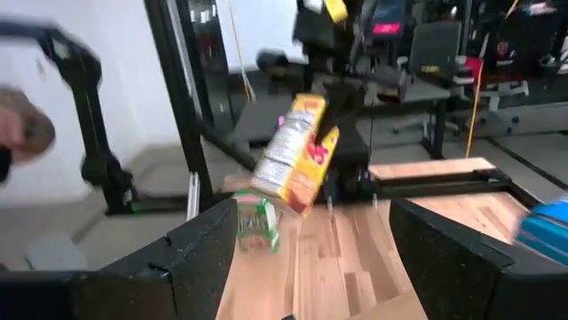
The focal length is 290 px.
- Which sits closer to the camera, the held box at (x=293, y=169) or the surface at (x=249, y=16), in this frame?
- the held box at (x=293, y=169)
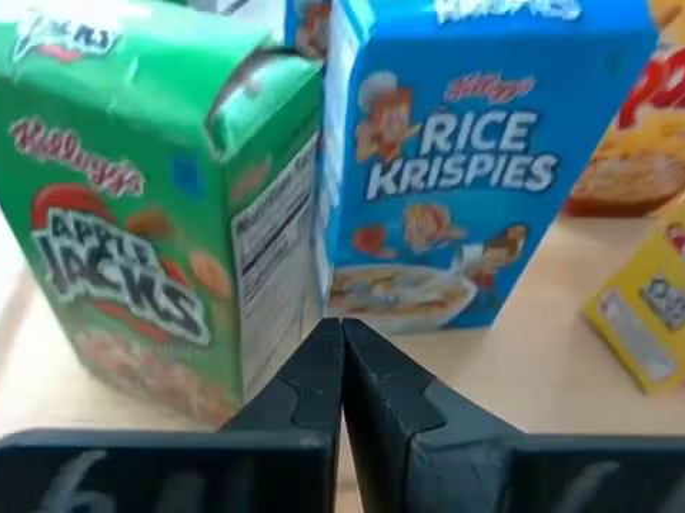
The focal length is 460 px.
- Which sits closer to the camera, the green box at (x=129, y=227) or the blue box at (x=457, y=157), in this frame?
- the green box
